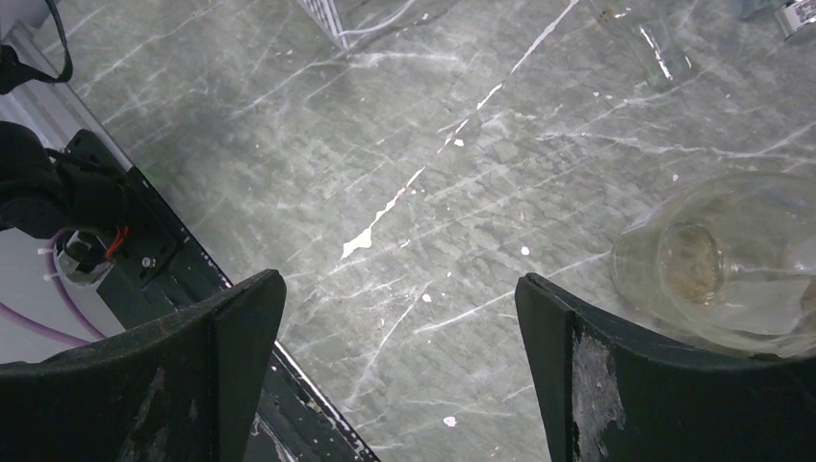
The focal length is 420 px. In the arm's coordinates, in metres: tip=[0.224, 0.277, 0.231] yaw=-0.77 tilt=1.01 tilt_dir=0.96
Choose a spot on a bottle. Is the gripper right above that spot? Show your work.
Bottle: at (715, 254)
Spot straight below the gripper: (473, 279)
Error right in the image: about 0.188 m
Error up in the image: about 0.019 m
Image right, in the arm's axes = (cos(yaw), sin(yaw)) = (cos(-0.77), sin(-0.77)) = (0.718, -0.696)
Image up, in the arm's axes = (-sin(yaw), cos(yaw)) = (0.696, 0.718)
Move = error right * image right + error up * image up = 0.188 * (0.718, -0.696) + 0.019 * (0.696, 0.718) = (0.148, -0.117) m
Target = tip + move = (0.224, 0.277) + (0.148, -0.117) = (0.372, 0.160) m
Length of the move = sqrt(0.148^2 + (-0.117)^2) = 0.189 m
Lined up (within 0.02 m)? 0.189 >= 0.02, so no
